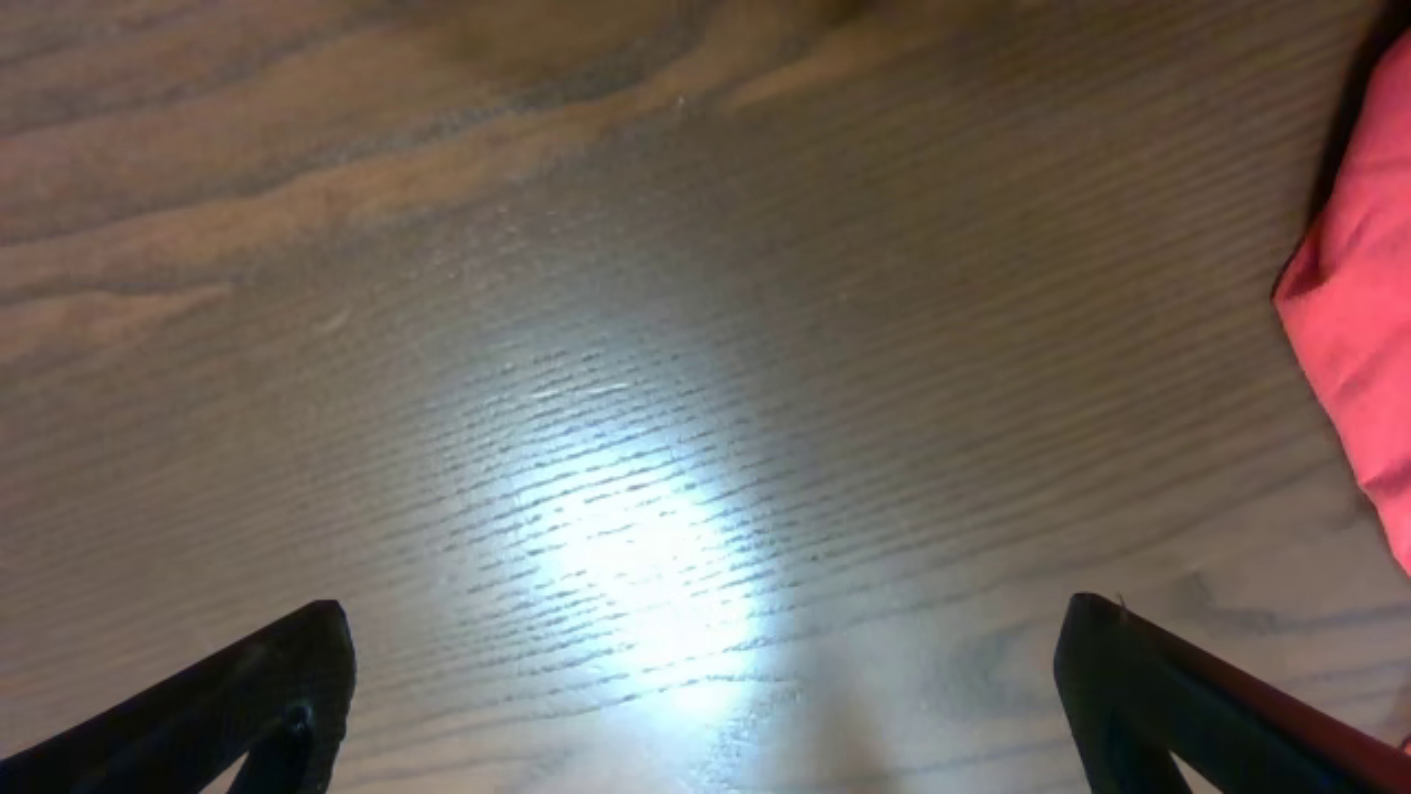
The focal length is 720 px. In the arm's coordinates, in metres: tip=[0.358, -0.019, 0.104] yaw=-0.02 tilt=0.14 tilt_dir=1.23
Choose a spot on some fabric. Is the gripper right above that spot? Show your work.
Fabric: pixel (1345, 285)
Where the gripper would land: (683, 396)
Offset right in the image ≈ 0.180 m
Offset up in the image ≈ 0.033 m
Image right, in the arm's axes = (cos(yaw), sin(yaw)) = (cos(-0.02), sin(-0.02)) = (1.000, -0.020)
Image up, in the arm's axes = (-sin(yaw), cos(yaw)) = (0.020, 1.000)
Move = offset right × image right + offset up × image up = 0.180 × (1.000, -0.020) + 0.033 × (0.020, 1.000) = (0.181, 0.029) m
Target = tip + move = (0.358, -0.019) + (0.181, 0.029) = (0.539, 0.010) m
Distance to move = √(0.181² + 0.029²) = 0.183 m
Lined up (within 0.02 m)? 0.183 ≥ 0.02, so no
